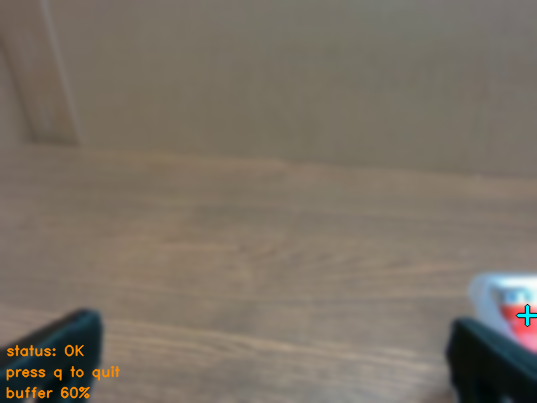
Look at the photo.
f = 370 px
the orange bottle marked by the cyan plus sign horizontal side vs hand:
right
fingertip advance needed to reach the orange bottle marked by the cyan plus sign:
3.0 inches
